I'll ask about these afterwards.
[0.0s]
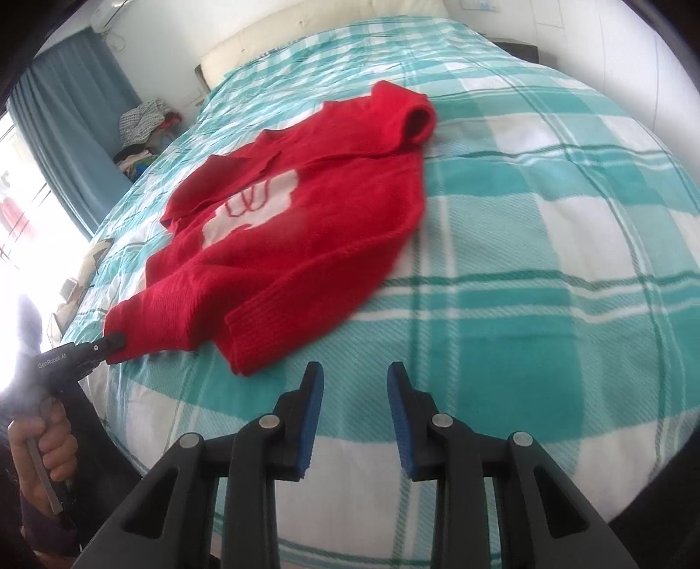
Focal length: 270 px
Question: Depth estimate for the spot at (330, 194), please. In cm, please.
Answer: 22.2 cm.

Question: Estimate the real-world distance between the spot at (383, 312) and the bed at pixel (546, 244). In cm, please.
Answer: 11.6 cm.

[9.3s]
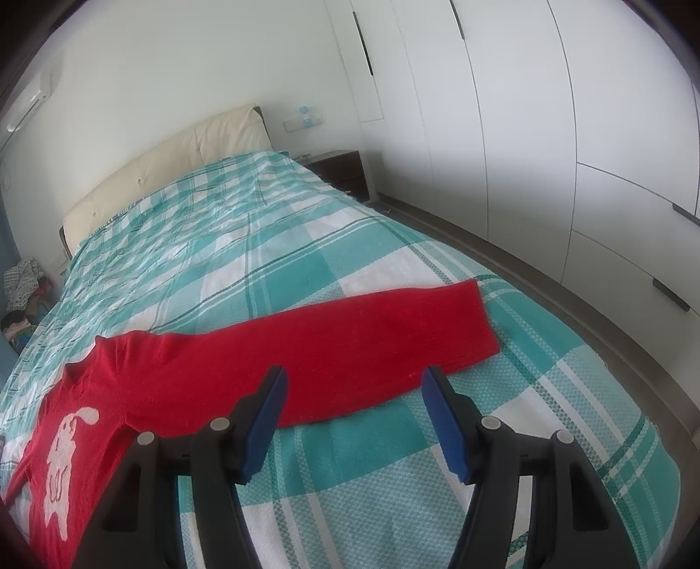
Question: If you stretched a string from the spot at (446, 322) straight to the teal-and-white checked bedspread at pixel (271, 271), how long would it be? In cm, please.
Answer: 21.2 cm.

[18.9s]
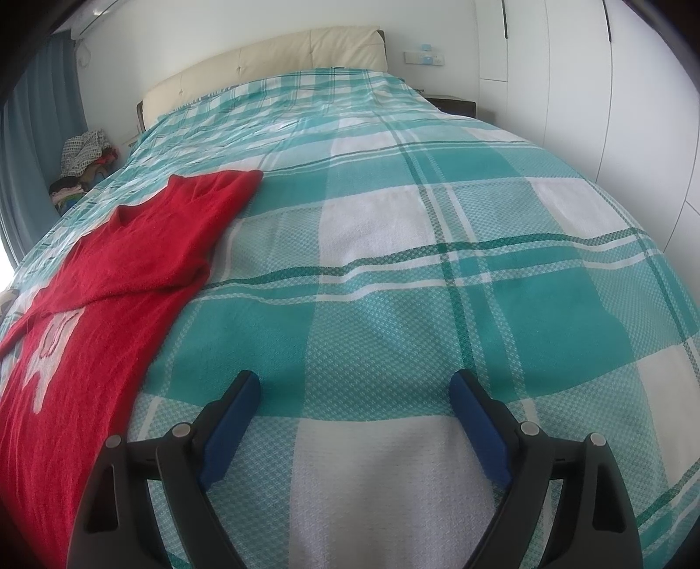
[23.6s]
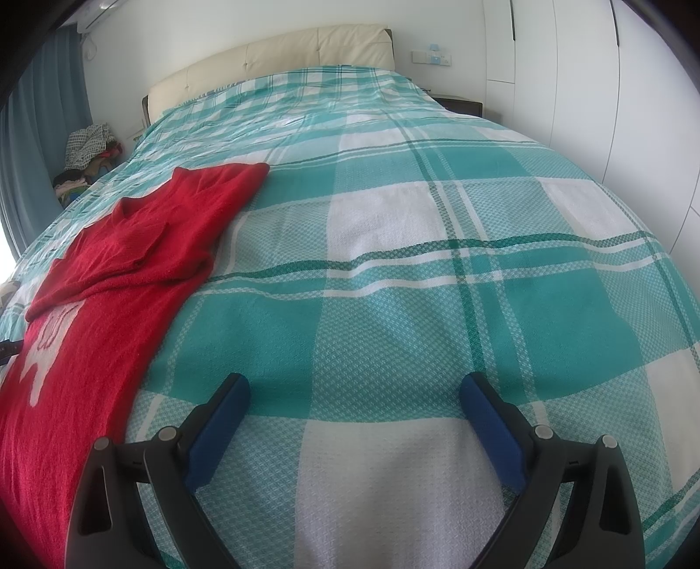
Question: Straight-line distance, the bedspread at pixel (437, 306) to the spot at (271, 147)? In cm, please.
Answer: 34.1 cm.

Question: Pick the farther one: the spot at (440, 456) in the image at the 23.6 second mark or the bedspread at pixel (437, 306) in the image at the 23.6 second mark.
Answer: The bedspread at pixel (437, 306) in the image at the 23.6 second mark.

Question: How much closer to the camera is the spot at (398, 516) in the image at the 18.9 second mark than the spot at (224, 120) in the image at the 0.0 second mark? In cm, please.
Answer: 75.6 cm.

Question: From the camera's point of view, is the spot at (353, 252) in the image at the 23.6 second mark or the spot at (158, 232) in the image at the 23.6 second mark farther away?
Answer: The spot at (158, 232) in the image at the 23.6 second mark.

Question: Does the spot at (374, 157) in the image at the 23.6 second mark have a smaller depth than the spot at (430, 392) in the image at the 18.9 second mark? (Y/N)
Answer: N.

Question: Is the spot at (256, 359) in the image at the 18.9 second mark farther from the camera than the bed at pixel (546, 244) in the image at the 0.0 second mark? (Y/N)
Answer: N.

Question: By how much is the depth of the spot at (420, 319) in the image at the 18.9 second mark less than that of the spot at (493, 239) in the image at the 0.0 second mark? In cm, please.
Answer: 3.3 cm.

